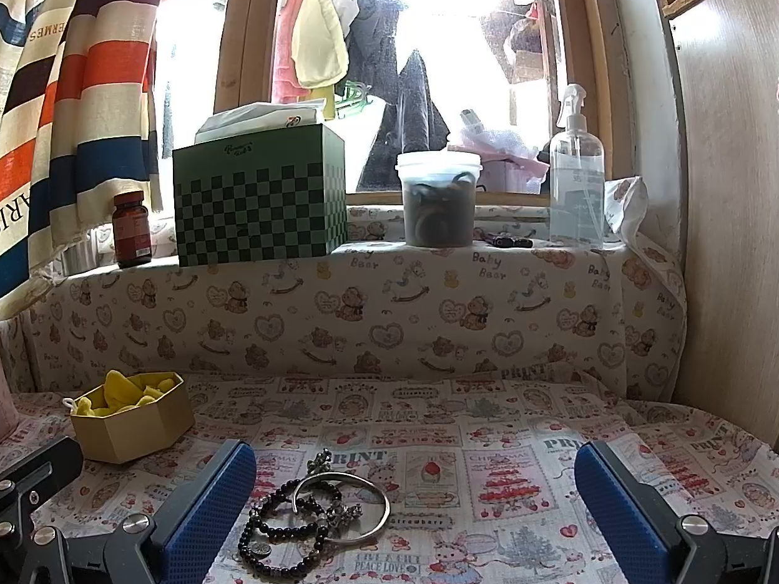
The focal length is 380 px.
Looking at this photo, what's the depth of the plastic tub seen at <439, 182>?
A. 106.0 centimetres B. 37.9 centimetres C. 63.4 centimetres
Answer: B.
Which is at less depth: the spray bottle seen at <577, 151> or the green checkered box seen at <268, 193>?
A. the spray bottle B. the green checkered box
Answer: B.
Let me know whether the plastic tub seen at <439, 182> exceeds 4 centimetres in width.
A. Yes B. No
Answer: A.
